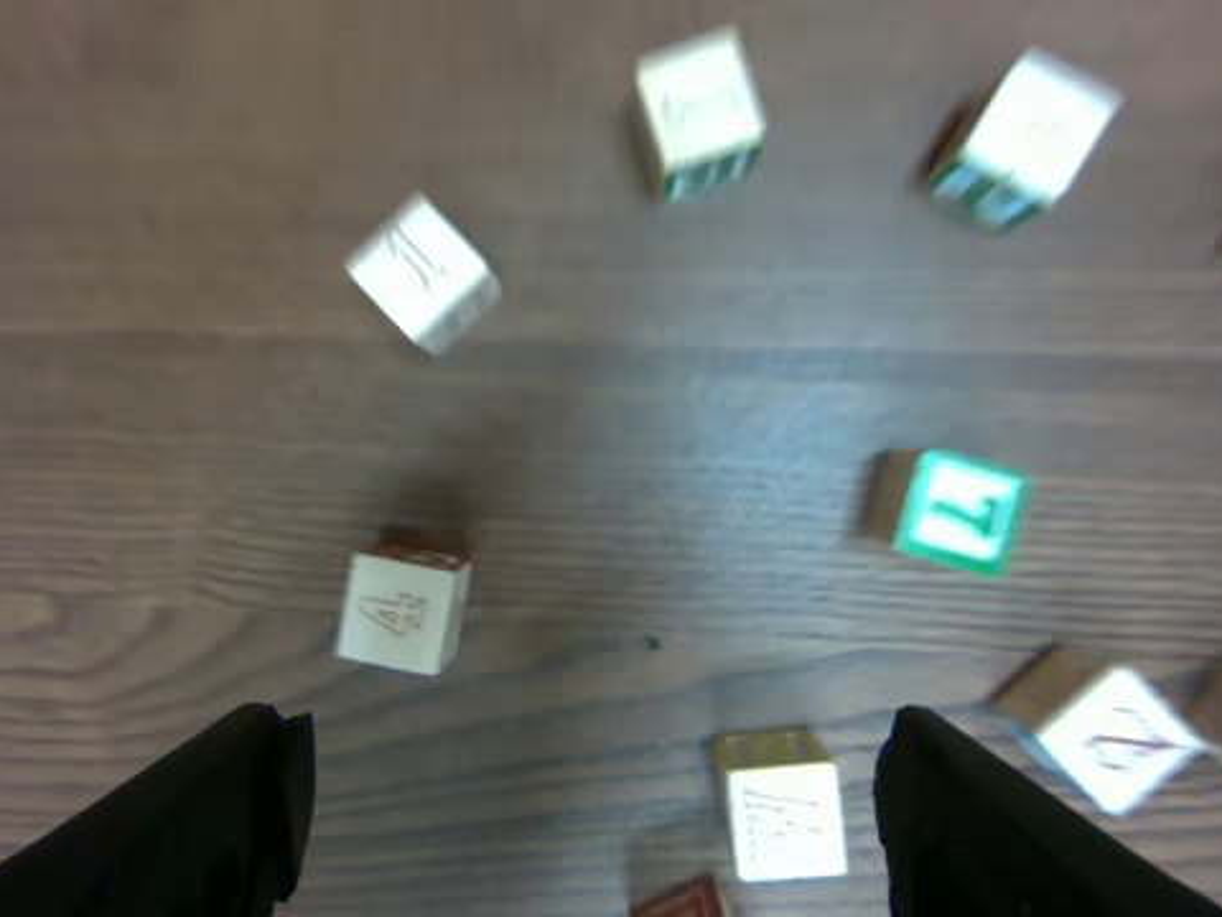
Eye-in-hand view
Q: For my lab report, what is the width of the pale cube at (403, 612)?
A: 0.03 metres
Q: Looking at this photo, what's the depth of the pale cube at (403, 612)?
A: 0.23 metres
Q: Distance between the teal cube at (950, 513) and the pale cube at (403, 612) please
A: 0.15 metres
